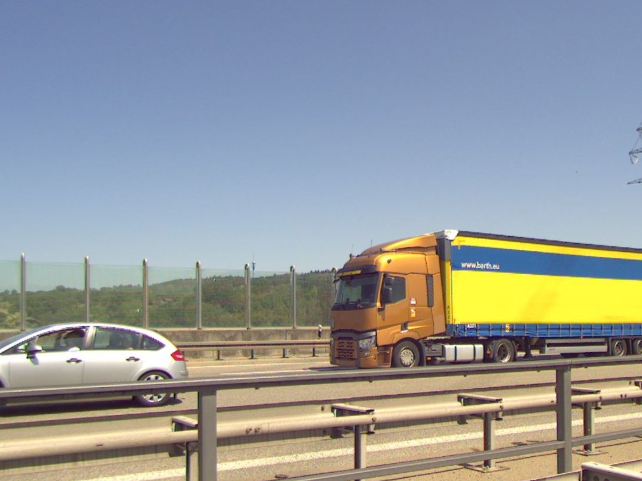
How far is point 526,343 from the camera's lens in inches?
788

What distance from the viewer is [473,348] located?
19169 millimetres

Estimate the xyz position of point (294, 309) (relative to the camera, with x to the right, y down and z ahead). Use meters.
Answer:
(-1.06, 2.76, 25.76)

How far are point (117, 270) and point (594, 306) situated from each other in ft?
56.2

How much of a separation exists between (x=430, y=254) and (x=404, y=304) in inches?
66.1

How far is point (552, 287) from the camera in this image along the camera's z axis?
20.9m

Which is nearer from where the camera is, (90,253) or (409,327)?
(409,327)

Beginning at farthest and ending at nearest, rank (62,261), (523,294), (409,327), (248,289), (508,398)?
(248,289)
(62,261)
(523,294)
(409,327)
(508,398)

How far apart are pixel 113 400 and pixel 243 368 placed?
90.9 inches

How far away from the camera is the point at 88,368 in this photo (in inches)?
420

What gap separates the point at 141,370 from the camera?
10693mm

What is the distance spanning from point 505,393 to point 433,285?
12452mm

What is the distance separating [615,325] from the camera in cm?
2225

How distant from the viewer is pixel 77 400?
11.0 meters

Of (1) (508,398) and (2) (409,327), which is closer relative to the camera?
(1) (508,398)

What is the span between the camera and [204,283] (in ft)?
79.8

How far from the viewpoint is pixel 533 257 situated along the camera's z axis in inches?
811

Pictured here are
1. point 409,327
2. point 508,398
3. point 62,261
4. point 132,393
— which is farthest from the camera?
point 62,261

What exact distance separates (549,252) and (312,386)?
11886mm

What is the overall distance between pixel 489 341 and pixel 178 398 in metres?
11.4

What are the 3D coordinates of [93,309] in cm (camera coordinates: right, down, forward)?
(-792, 236, 2215)

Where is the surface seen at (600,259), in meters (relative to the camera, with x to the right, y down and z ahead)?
(10.13, 0.66, 22.22)

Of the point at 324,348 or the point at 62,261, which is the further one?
the point at 324,348
